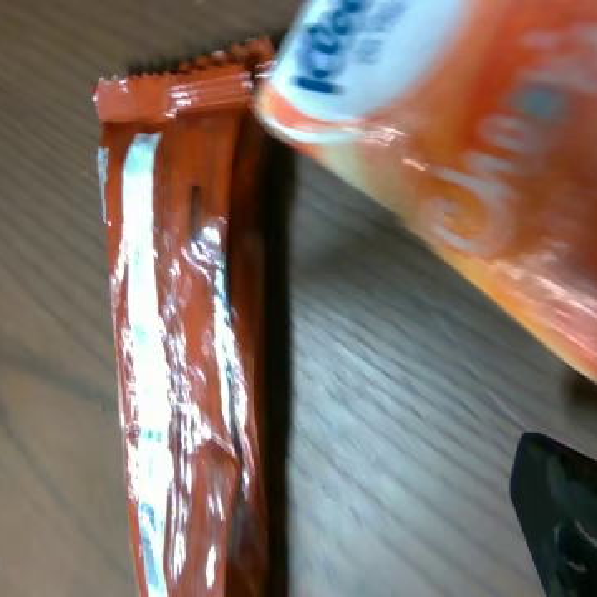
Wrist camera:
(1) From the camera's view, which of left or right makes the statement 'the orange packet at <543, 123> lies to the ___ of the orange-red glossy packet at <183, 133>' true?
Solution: Right.
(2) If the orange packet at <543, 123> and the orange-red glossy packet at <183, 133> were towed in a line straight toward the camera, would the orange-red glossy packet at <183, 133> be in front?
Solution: No.
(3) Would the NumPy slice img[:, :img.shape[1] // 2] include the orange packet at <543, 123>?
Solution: No.
